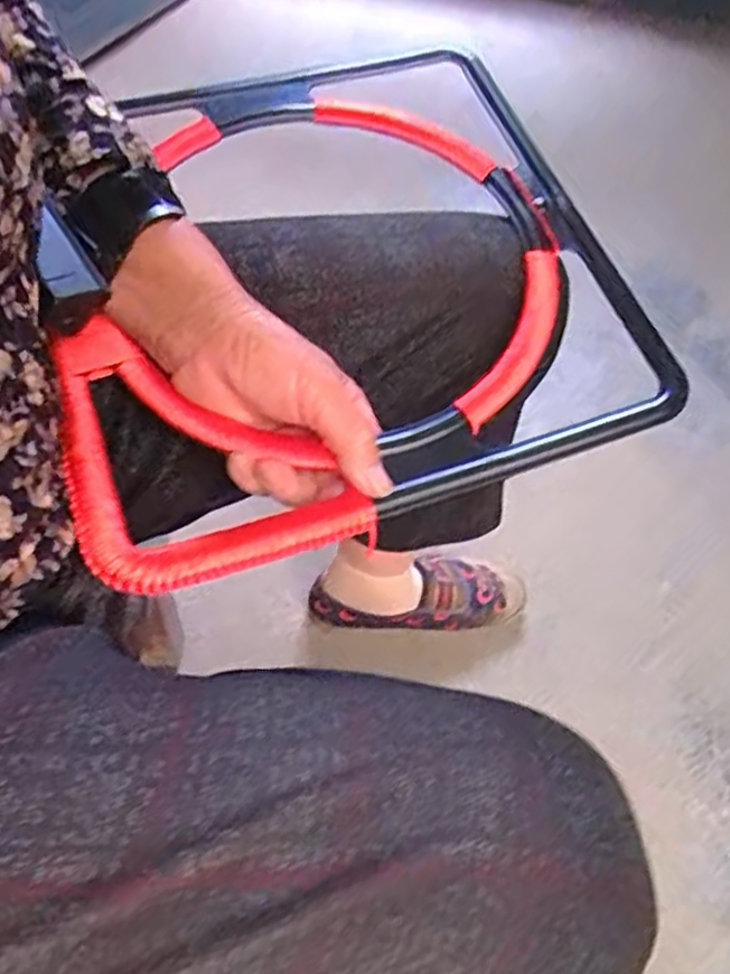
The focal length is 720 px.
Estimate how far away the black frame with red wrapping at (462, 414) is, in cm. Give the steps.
Opposite edges: (68, 507), (682, 369)
Physical size ≈ 37.6 cm
Apparent size = √((682 - 68)² + (507 - 369)²) = 629 px
Distance = focal length × physical size / apparent size = 720 × 37.6 / 629 = 43.0 cm
